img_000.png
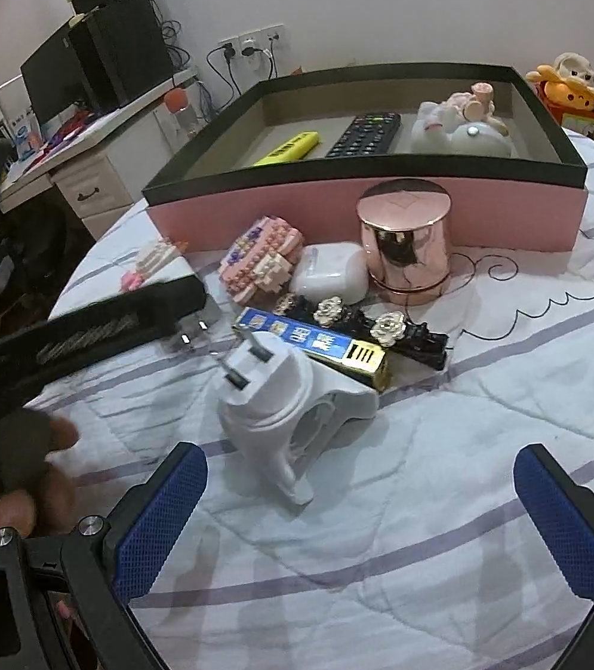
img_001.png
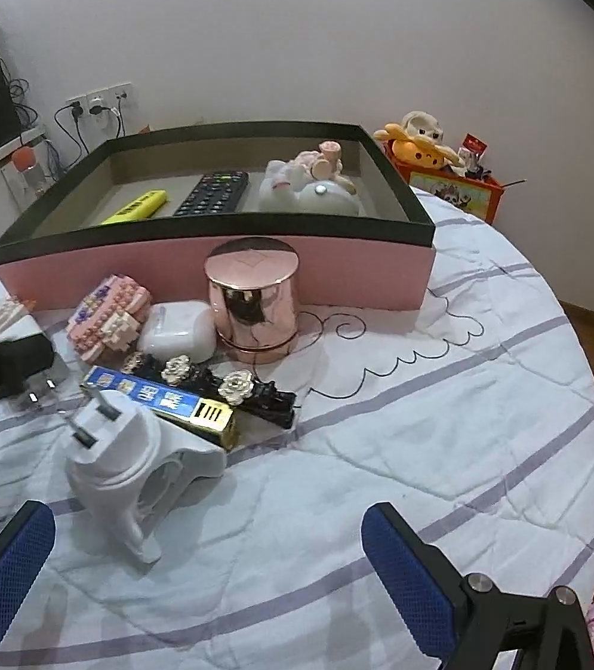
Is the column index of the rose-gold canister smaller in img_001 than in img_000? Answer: yes
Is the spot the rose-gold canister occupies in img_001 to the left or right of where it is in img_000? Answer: left
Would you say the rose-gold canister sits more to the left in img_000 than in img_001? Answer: no
